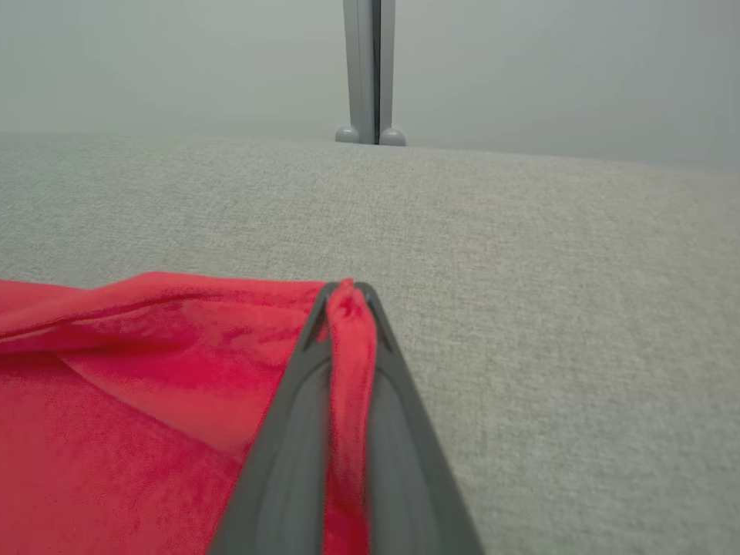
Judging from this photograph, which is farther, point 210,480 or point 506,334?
point 506,334

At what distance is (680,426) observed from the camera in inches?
5.26

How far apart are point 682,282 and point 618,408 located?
0.086 m

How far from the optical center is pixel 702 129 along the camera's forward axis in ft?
1.550

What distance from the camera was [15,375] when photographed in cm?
13.6

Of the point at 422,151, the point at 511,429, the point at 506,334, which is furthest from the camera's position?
the point at 422,151

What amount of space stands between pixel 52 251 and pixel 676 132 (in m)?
0.656

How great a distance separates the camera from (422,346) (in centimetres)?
15.4

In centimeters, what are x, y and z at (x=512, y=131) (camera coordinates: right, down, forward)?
(19.8, -20.4, 52.8)

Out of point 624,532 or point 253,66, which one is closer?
point 624,532

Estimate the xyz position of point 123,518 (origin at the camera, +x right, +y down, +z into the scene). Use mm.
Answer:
(-73, 71, 105)

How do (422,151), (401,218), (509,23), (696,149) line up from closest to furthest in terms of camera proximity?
(401,218) → (422,151) → (509,23) → (696,149)

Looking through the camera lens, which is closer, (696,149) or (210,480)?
(210,480)

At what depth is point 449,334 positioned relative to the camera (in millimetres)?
158

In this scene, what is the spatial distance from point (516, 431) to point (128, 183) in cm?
27.5

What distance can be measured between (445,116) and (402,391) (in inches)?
21.11

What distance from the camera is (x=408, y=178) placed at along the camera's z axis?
0.834 feet

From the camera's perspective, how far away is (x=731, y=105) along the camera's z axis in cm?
44.6

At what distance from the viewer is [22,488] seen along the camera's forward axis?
0.110 meters

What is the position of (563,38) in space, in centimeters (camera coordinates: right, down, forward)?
(22.5, -27.9, 43.7)

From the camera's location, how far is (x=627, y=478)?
122 mm

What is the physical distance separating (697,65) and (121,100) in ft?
2.722
